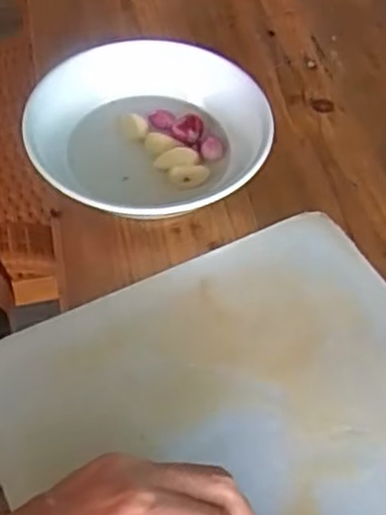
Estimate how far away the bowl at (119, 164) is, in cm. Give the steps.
Edges: (21, 129), (274, 129)
Real size ≈ 17.2 cm
Size in the image = 274 - 21 = 253 px
Focal length ≈ 710 px
Depth = focal length · real size / size in the image = 710 · 17.2 / 253 = 48.3 cm
